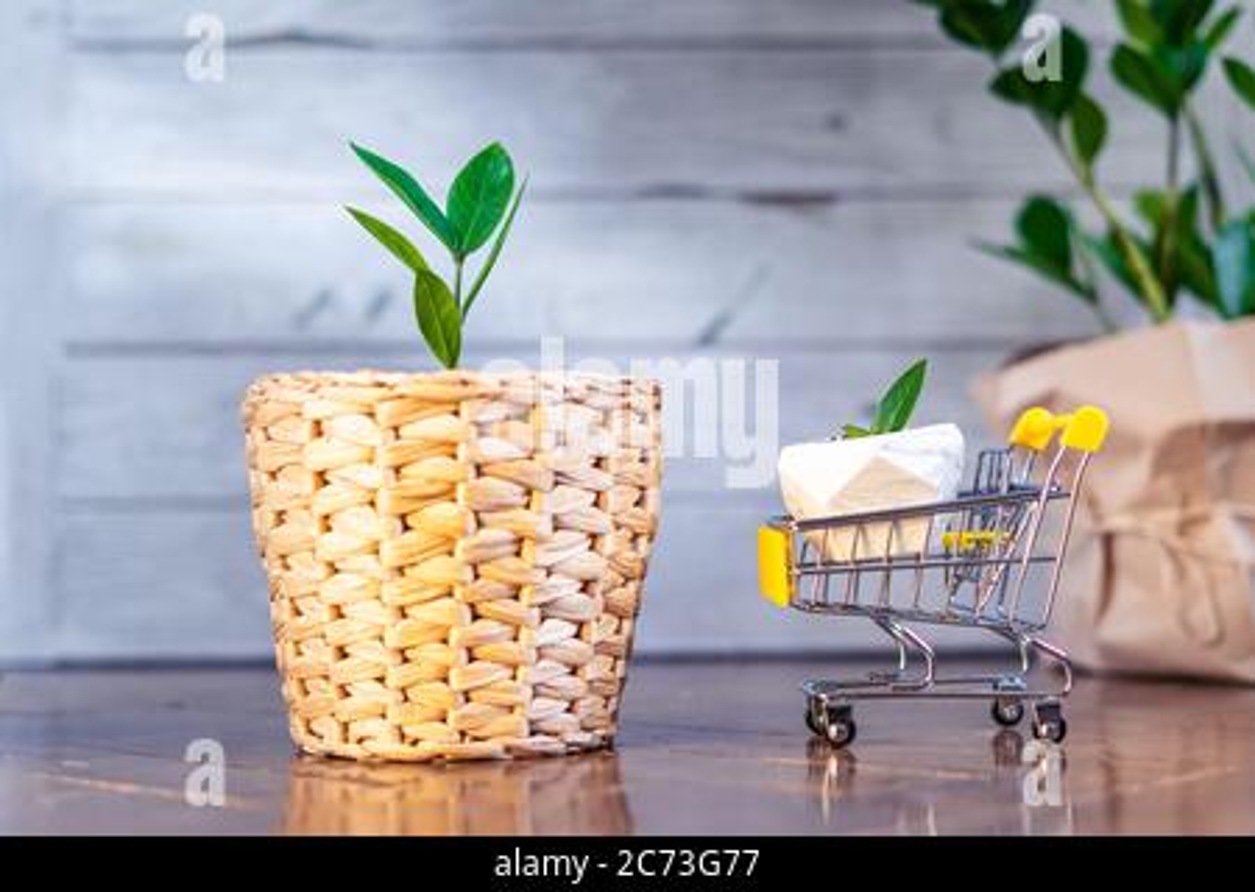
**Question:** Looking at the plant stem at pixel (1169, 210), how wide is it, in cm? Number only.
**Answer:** 0.7

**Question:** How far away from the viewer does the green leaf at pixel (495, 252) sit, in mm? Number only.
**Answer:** 987

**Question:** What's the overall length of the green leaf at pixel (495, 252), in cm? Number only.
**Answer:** 5.0

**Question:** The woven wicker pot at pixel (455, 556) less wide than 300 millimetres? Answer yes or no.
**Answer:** yes

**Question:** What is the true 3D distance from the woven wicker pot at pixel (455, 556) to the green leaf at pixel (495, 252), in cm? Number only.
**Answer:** 10.2

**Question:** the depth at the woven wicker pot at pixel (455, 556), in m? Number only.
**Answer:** 0.989

